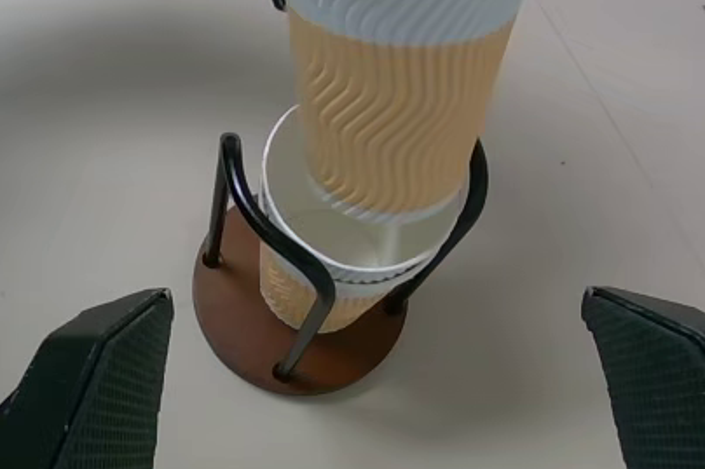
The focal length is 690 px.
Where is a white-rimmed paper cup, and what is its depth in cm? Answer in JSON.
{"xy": [400, 30], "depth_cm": 16.4}
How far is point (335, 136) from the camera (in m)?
0.201
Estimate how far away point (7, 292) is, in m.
0.312
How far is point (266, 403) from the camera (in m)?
0.308
